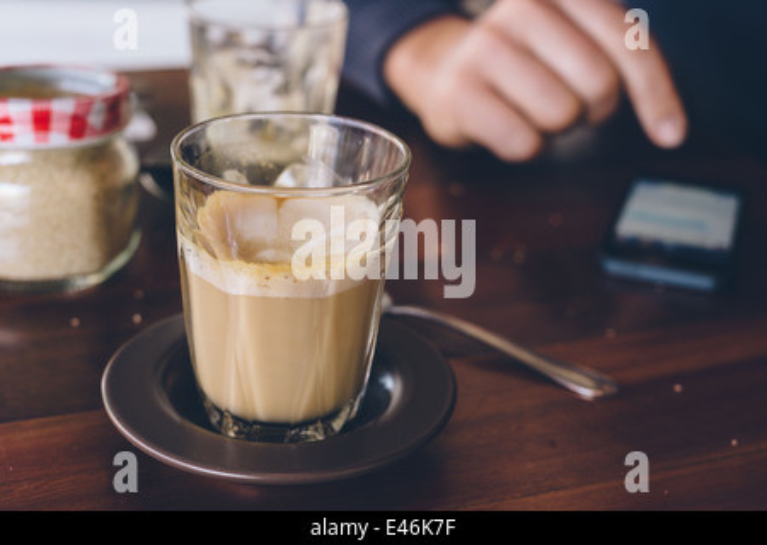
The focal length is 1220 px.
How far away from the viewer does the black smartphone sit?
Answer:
around 24.3 inches
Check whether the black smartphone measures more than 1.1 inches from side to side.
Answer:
yes
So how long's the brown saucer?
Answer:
around 4.9 inches
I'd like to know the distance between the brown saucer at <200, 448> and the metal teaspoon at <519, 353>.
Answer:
around 6.2 inches
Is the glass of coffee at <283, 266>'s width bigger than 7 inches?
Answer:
no
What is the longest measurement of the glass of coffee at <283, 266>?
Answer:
around 4.8 inches
